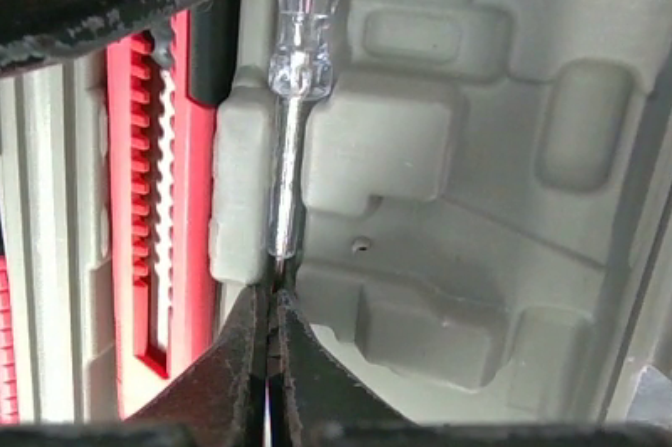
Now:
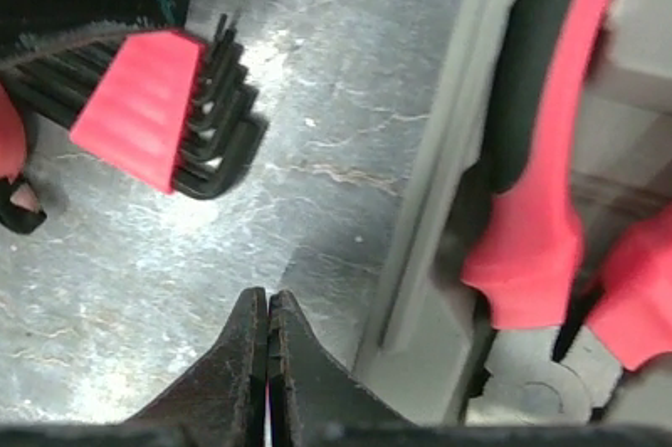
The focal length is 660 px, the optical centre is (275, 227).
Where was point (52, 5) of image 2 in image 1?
moved
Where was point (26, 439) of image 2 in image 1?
on the gripper
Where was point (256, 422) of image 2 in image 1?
on the gripper
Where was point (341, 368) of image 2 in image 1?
on the gripper
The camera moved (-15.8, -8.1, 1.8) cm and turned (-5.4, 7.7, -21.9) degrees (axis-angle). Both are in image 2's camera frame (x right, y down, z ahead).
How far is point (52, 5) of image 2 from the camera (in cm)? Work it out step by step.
Match in image 1: it moved, so can't triangulate
Depth: about 10.8 cm
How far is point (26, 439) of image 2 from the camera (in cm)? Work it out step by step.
Match in image 1: it moves with the camera, so can't triangulate
Depth: about 3.5 cm
